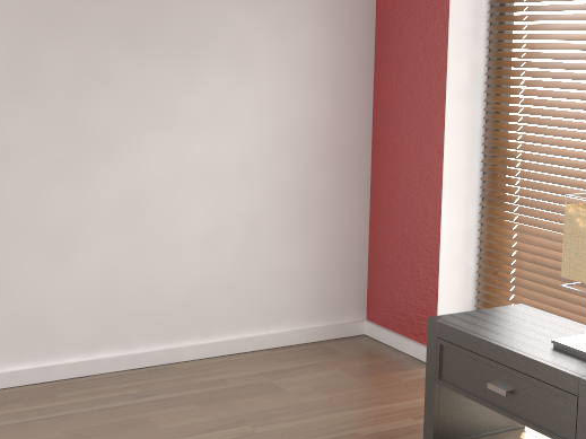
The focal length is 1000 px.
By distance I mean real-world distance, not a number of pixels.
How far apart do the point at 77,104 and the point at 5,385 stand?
3.52 ft

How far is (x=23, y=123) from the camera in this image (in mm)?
3612

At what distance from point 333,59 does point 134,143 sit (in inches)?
37.8

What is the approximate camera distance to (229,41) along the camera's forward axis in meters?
3.98

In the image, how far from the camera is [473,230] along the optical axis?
162 inches

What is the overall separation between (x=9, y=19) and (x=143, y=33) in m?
0.51

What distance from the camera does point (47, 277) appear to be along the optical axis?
12.3ft

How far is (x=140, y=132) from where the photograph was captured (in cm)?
385

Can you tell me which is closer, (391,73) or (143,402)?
(143,402)

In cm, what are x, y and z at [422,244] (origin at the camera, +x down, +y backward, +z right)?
(10, -414, 53)

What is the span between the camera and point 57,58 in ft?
11.9

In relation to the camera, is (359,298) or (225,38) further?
(359,298)

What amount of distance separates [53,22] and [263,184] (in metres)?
1.10

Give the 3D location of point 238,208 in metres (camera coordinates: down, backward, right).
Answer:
(-0.05, -4.12, -0.22)

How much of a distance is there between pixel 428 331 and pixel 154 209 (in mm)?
1255

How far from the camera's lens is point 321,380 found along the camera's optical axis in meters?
3.90

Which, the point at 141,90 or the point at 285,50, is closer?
the point at 141,90

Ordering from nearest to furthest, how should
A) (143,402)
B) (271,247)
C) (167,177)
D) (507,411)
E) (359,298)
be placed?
(507,411)
(143,402)
(167,177)
(271,247)
(359,298)

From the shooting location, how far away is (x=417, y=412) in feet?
11.8

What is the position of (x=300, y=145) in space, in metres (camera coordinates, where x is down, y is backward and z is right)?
(-0.32, -4.22, 0.03)

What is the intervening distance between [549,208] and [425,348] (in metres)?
0.81

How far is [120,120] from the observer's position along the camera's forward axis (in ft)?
12.5

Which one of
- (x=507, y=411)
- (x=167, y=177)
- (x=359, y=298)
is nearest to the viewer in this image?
(x=507, y=411)
